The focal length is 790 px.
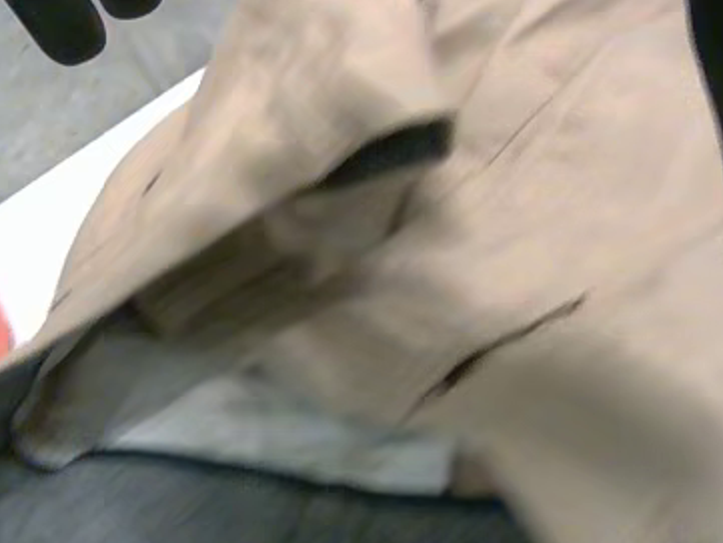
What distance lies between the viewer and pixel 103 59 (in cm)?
62.9

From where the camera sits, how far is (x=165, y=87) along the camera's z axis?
663mm

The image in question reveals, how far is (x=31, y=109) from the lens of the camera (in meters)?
0.610

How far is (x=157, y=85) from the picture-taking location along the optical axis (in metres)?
0.659
